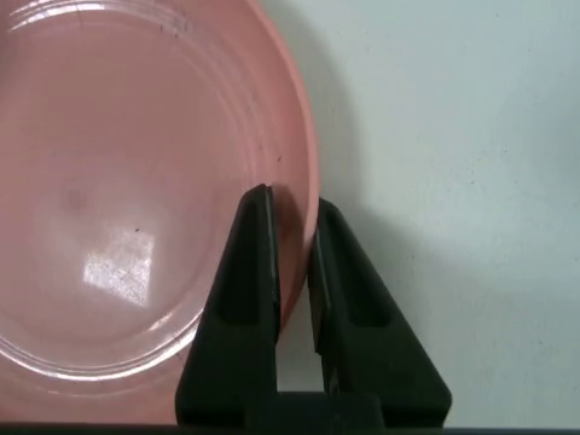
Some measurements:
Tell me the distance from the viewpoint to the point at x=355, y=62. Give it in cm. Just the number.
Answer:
14.4
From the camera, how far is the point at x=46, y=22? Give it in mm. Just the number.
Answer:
146
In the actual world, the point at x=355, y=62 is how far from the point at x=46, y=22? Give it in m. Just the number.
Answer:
0.121
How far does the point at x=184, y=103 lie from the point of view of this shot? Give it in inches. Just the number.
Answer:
5.6
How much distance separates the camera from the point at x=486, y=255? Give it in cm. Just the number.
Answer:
13.8
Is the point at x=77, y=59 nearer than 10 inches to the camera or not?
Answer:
Yes.
